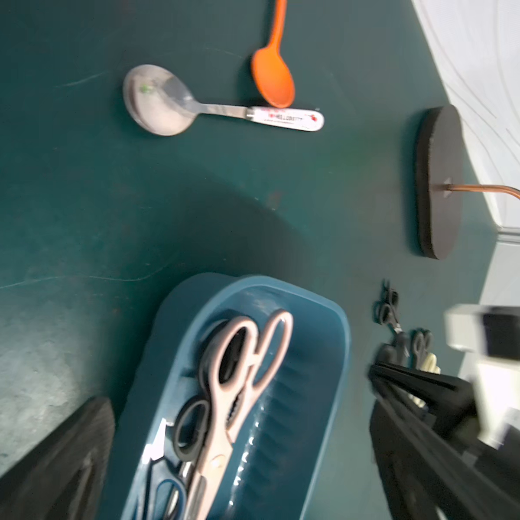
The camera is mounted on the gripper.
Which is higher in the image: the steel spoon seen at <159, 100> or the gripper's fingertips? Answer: The steel spoon seen at <159, 100>.
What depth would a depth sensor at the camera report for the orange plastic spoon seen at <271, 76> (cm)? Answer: About 22.3 cm.
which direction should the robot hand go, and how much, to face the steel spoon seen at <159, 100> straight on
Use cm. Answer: 4.9 cm left, 8.5 cm up.
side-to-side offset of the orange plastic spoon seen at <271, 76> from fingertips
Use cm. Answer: 2.2 cm right.
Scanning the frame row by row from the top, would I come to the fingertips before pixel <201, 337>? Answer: No.
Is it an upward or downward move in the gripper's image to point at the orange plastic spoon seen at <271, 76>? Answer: Up.
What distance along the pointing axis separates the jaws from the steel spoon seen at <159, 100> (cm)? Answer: About 12.5 cm.
